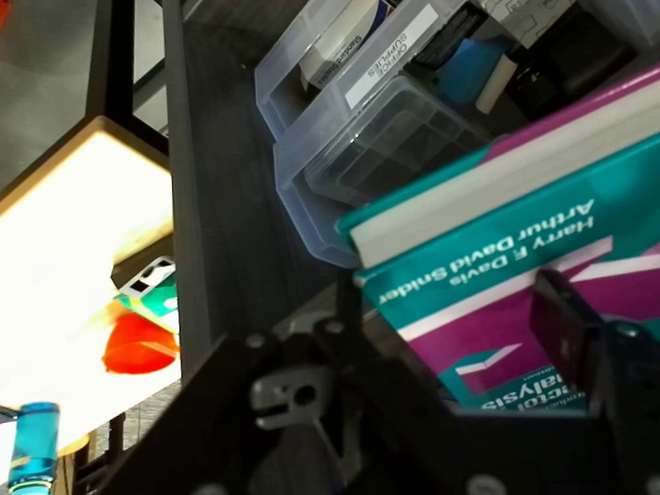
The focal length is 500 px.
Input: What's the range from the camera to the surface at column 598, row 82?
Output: about 35.5 cm
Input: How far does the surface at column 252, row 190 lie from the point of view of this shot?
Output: about 38.1 cm
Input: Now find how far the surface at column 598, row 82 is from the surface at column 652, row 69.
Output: about 26.3 cm
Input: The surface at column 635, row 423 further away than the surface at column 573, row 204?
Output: no
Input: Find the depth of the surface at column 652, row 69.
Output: about 12.8 cm
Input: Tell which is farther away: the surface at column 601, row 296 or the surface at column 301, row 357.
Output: the surface at column 601, row 296
